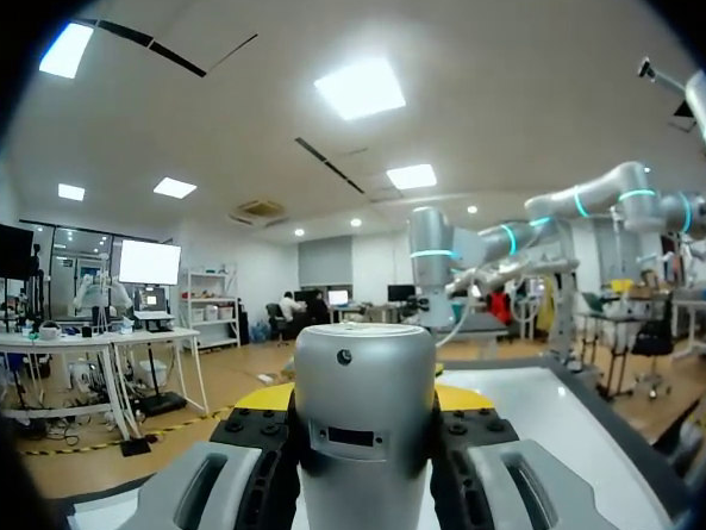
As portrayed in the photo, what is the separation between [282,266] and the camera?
594.4cm

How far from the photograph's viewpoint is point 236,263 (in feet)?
16.361

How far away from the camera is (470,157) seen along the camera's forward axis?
2.731m

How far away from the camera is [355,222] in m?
5.056

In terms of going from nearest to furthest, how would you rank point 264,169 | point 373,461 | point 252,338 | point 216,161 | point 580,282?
point 373,461 → point 216,161 → point 264,169 → point 580,282 → point 252,338

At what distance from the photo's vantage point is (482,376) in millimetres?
583

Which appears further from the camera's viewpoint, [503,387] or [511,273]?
[511,273]

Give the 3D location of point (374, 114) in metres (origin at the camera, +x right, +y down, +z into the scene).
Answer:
(0.182, -1.438, 2.101)

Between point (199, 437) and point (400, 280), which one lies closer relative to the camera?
point (199, 437)

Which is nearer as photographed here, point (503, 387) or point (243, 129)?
point (503, 387)

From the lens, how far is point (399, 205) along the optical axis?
13.913ft

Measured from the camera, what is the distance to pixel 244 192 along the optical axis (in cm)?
356.1

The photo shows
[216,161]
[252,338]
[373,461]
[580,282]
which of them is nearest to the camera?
[373,461]

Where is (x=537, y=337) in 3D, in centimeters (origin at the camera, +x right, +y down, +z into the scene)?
(339.6, 131.4, 361.0)

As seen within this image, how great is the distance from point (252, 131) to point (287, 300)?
379.7cm

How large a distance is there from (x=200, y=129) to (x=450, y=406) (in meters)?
2.865

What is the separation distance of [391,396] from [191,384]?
316.0cm

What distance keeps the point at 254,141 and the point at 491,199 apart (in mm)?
3704

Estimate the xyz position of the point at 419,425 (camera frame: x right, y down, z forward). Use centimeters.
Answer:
(2.1, 5.2, 6.8)

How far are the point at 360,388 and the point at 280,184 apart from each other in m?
3.740

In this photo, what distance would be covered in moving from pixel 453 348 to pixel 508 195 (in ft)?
8.918

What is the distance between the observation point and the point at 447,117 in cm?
205.4

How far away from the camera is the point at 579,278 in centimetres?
344.7
